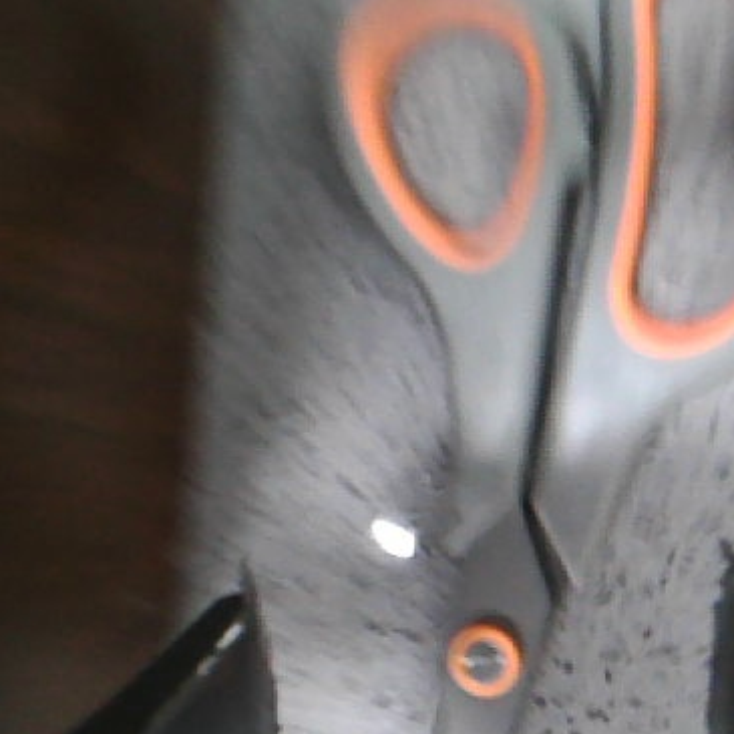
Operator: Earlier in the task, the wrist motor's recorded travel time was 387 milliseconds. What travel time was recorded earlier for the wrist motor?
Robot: 387 milliseconds.
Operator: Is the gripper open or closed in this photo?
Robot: It is open.
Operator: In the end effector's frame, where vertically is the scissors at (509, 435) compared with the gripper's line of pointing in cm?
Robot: 1.0 up
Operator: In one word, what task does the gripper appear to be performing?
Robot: Grasping
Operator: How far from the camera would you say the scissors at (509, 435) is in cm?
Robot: 15.8
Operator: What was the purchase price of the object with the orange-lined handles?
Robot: The photo cannot show that.
